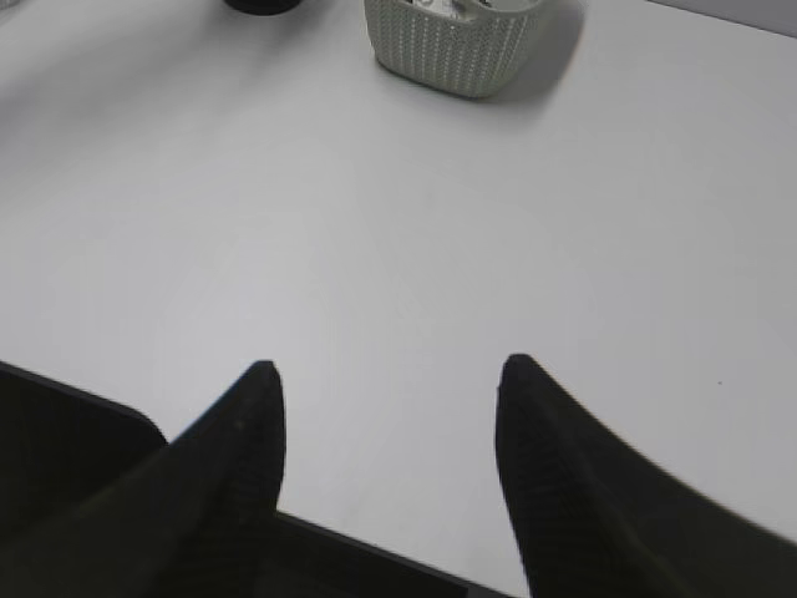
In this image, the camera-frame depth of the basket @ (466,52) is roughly 47 centimeters.
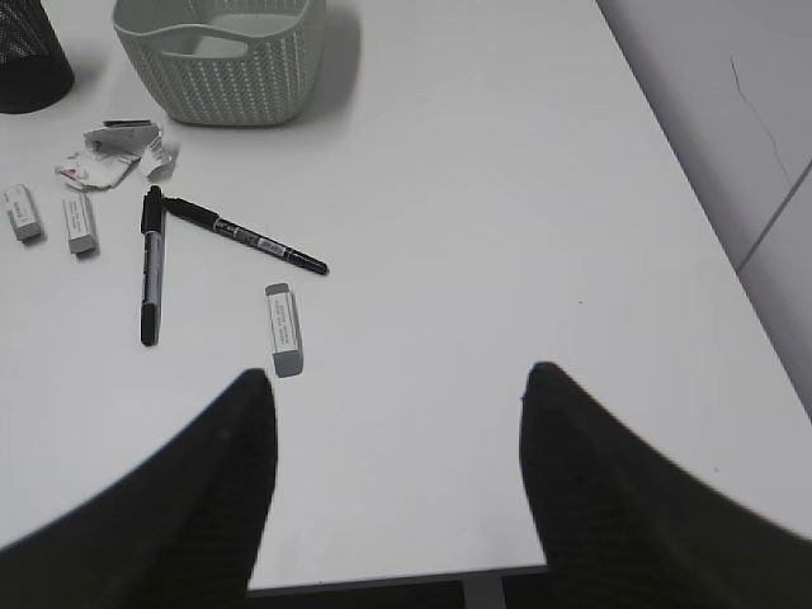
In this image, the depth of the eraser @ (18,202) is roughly 46 centimeters.
